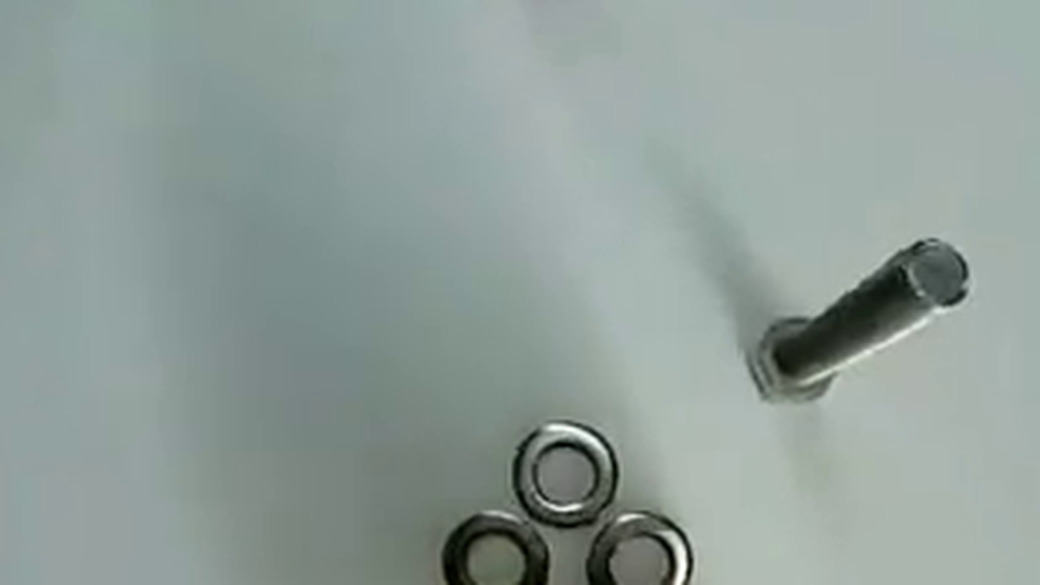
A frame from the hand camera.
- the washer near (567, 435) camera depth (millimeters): 134
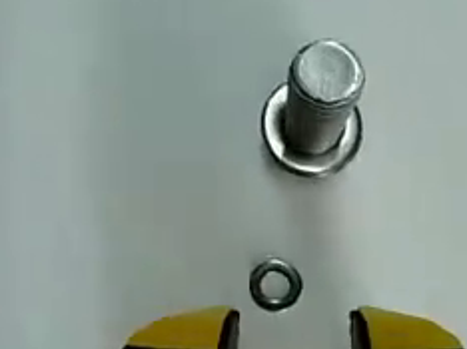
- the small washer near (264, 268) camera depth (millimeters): 154
